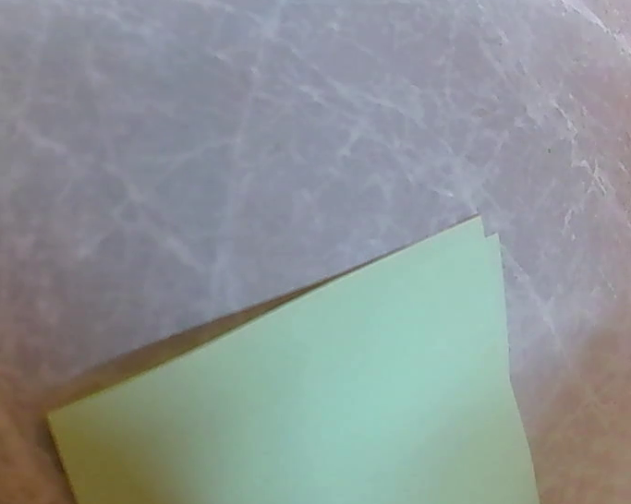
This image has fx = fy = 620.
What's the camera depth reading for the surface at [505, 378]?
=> 13.9 cm.
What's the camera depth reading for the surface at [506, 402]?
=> 13.9 cm.
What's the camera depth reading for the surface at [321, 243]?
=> 9.8 cm.
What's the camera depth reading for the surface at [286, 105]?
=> 9.4 cm.
